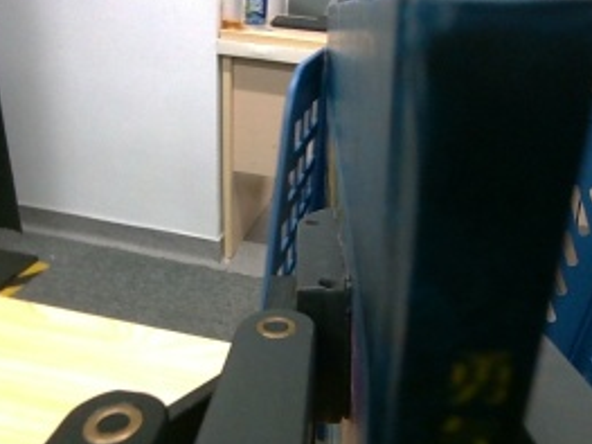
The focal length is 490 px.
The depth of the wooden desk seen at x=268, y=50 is 1.306 metres.
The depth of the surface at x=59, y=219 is 1.724 metres.
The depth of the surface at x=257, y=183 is 1.845 metres.
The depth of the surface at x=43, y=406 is 0.374 metres.
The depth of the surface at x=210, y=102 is 1.424 metres.
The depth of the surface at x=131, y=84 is 1.449 metres.
